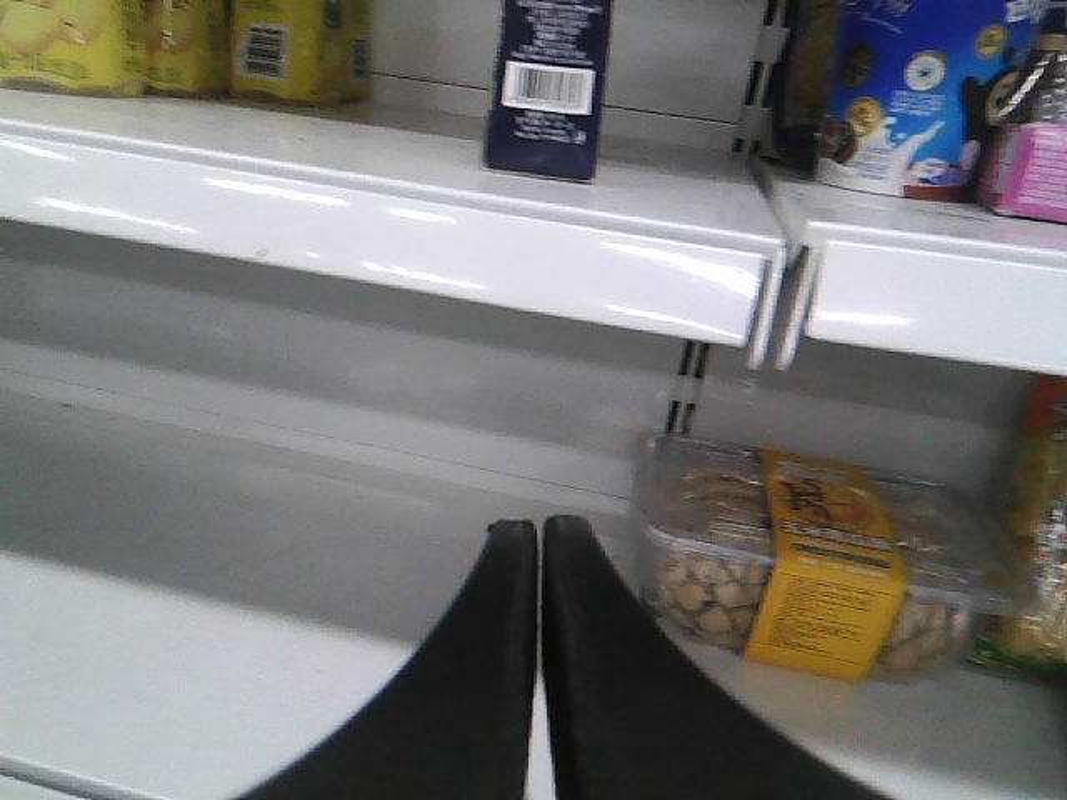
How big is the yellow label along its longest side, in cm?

14.5 cm

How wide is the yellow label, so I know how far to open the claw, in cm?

7.4 cm

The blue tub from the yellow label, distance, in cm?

25.6 cm

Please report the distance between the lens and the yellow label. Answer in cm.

46.7 cm

